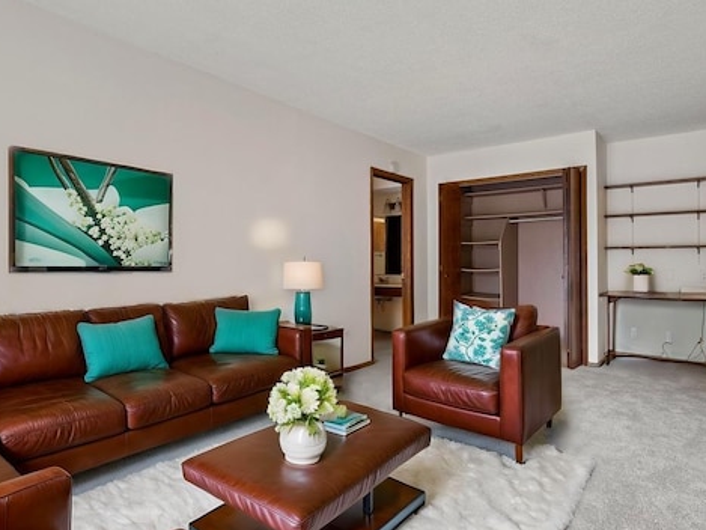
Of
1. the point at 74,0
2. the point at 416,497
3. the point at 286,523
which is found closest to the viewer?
the point at 286,523

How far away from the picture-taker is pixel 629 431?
9.90 ft

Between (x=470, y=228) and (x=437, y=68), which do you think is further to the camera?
(x=470, y=228)

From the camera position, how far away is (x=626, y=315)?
5.32 metres

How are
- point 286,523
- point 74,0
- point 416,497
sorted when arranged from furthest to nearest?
point 74,0, point 416,497, point 286,523

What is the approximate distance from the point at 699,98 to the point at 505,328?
2.83 meters

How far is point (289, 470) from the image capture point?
1.72 metres

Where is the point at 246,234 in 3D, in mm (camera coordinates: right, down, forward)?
(-906, -263, 3890)

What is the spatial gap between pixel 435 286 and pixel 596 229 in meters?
2.05

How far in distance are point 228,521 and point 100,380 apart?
1.28 metres

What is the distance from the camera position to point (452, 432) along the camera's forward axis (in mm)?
3058

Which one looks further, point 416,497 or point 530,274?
point 530,274

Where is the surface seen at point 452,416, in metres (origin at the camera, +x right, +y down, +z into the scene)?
(0.62, 0.94, 2.83)

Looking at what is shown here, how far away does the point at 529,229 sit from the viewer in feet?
19.1

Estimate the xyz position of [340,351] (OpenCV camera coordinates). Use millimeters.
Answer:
(-112, 835, 4401)

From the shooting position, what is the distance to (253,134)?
393cm

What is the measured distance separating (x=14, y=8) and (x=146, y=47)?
74 centimetres

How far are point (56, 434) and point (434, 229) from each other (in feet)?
15.6

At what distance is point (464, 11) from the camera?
257cm

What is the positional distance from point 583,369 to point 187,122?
4463 millimetres

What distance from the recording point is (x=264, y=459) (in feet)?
5.94

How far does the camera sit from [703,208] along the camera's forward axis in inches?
189

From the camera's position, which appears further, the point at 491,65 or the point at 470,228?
the point at 470,228
